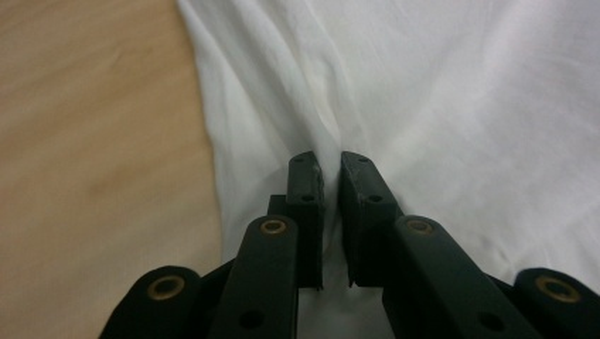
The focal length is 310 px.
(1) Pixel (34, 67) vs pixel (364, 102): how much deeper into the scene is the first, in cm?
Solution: 2.6 cm
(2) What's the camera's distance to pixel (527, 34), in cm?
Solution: 14.3 cm
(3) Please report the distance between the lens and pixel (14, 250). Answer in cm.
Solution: 10.6 cm
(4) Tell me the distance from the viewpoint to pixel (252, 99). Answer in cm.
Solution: 12.0 cm
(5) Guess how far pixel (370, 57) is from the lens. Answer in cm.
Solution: 13.2 cm
